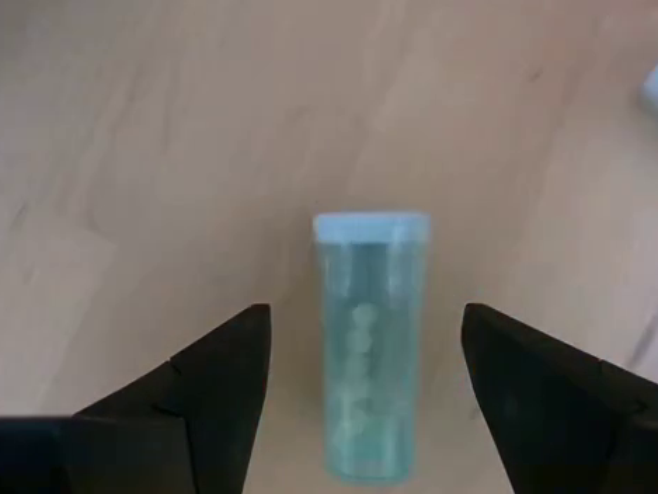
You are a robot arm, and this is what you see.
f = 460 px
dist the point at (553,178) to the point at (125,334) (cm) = 13.3
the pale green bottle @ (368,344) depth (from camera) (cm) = 12.5
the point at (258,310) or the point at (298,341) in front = point at (258,310)
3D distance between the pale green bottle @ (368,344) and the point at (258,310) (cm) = 3.6
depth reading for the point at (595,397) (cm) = 6.3
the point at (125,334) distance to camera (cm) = 13.0
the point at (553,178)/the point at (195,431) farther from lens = point at (553,178)
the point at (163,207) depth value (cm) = 12.5
